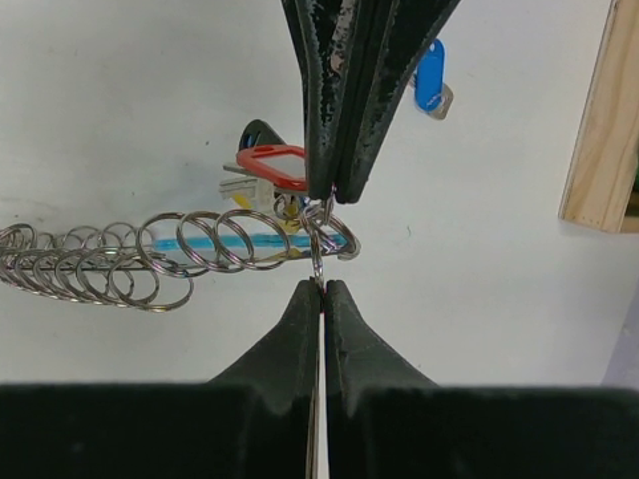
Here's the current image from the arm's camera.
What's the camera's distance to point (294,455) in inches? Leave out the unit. 2.0
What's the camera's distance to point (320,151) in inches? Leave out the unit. 4.3
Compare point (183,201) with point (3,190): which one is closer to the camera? point (3,190)
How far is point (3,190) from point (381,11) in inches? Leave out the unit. 8.8
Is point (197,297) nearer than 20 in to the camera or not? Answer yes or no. yes
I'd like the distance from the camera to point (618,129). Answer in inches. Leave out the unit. 17.0
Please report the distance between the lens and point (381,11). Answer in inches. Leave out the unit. 3.2
